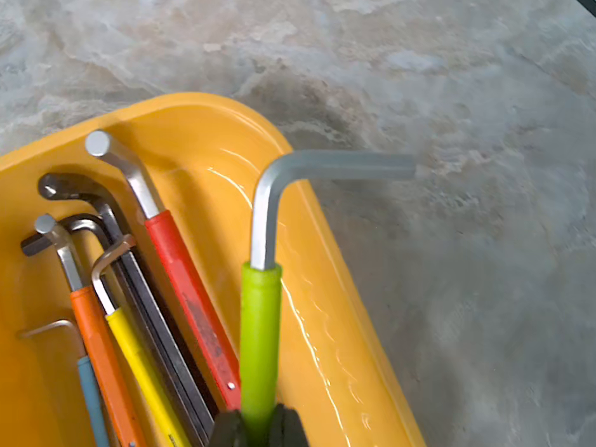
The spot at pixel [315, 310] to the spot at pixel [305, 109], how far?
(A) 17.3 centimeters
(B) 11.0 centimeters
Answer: B
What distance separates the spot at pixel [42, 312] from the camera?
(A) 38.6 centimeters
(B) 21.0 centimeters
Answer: B
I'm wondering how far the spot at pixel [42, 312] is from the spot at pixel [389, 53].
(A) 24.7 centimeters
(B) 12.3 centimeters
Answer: A
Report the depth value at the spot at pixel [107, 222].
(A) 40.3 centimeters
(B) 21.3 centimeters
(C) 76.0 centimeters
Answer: B
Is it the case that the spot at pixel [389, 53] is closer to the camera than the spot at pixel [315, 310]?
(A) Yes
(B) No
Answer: B
